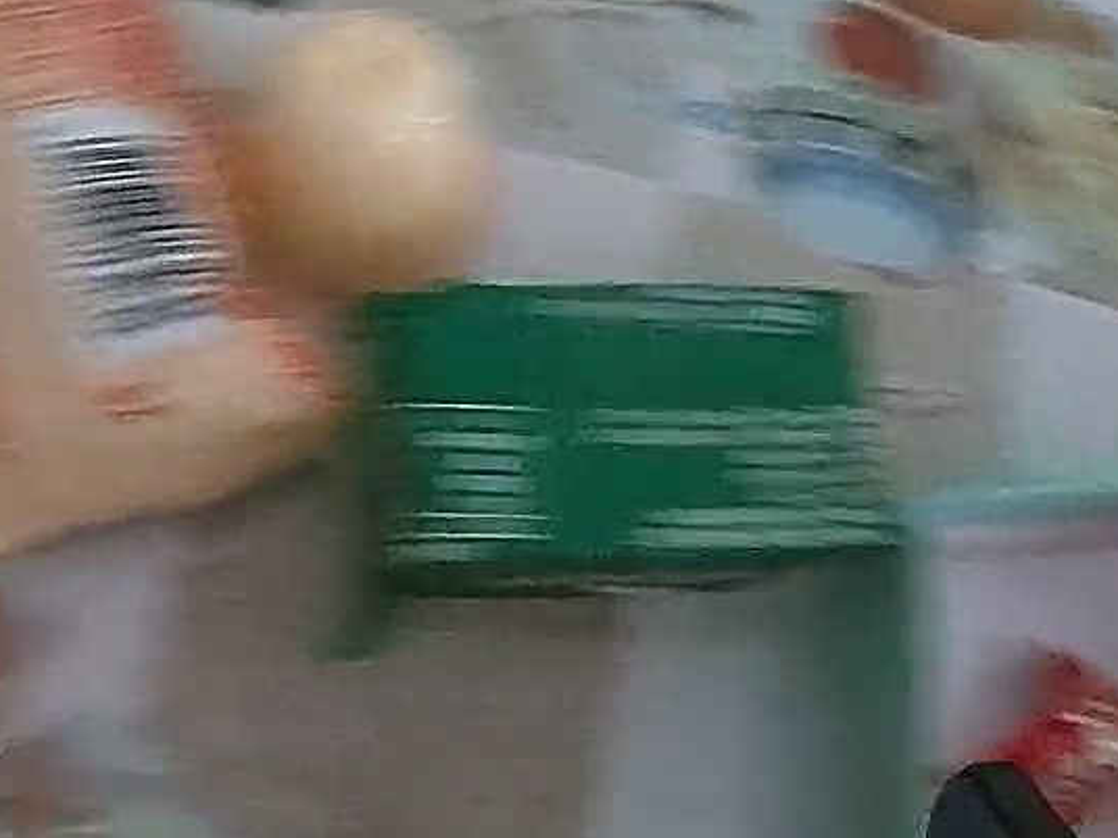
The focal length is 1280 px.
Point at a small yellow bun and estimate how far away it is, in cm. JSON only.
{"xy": [370, 161], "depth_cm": 17.3}
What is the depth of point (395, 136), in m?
0.171
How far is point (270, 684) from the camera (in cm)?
17.7
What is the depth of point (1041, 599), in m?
0.192
